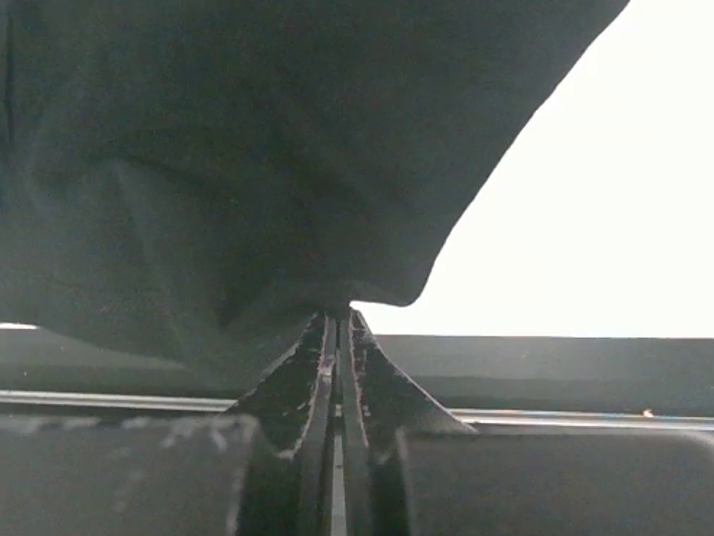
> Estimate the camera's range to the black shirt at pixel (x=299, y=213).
Around 0.191 meters.
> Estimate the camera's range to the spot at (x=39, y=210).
Around 0.194 meters.
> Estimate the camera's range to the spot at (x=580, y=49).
Around 0.168 meters.
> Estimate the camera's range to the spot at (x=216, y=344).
Around 0.193 meters.
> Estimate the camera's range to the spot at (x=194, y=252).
Around 0.187 meters.
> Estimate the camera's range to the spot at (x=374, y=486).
Around 0.044 meters.
